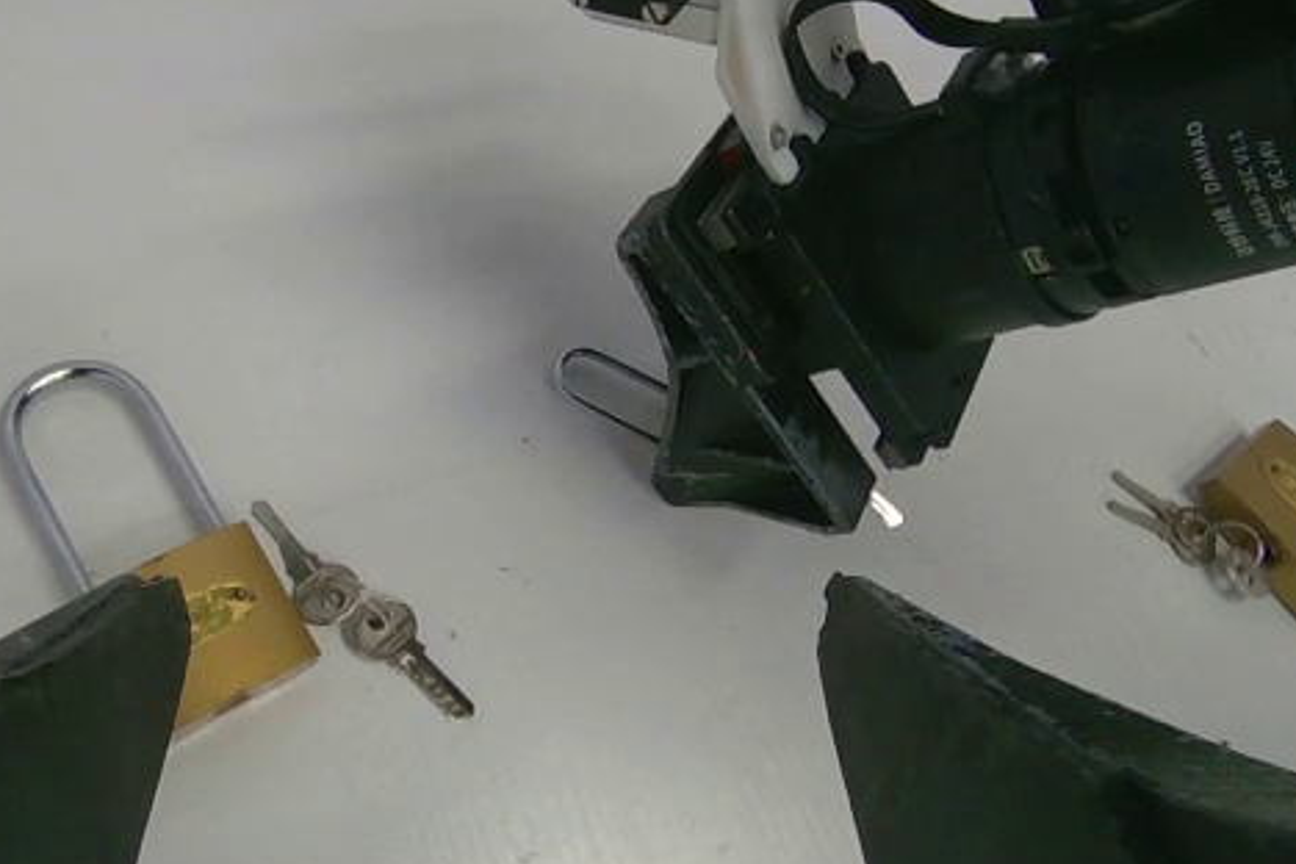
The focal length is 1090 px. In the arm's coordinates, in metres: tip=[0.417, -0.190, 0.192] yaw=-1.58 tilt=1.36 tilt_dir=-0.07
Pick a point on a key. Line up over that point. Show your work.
Key: pixel (325, 588)
Where the gripper would land: (349, 810)
Error right in the image ≈ -0.013 m
Error up in the image ≈ 0.061 m
Image right, in the arm's axes = (cos(yaw), sin(yaw)) = (cos(-1.58), sin(-1.58)) = (-0.009, -1.000)
Image up, in the arm's axes = (-sin(yaw), cos(yaw)) = (1.000, -0.009)
Move = error right × image right + error up × image up = -0.013 × (-0.009, -1.000) + 0.061 × (1.000, -0.009) = (0.061, 0.012) m
Target = tip + move = (0.417, -0.190) + (0.061, 0.012) = (0.478, -0.178) m
Length of the move = √(0.061² + 0.012²) = 0.062 m
Lined up before moving (within 0.02 m)? 0.062 ≥ 0.02, so no
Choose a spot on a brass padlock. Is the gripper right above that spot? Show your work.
Brass padlock: pixel (1275, 486)
Where the gripper would land: (349, 810)
Error right in the image ≈ 0.335 m
Error up in the image ≈ 0.127 m
Image right, in the arm's axes = (cos(yaw), sin(yaw)) = (cos(-1.58), sin(-1.58)) = (-0.009, -1.000)
Image up, in the arm's axes = (-sin(yaw), cos(yaw)) = (1.000, -0.009)
Move = error right × image right + error up × image up = 0.335 × (-0.009, -1.000) + 0.127 × (1.000, -0.009) = (0.124, -0.336) m
Target = tip + move = (0.417, -0.190) + (0.124, -0.336) = (0.541, -0.526) m
Length of the move = √(0.124² + (-0.336)²) = 0.358 m
Lined up (within 0.02 m)? 0.358 ≥ 0.02, so no
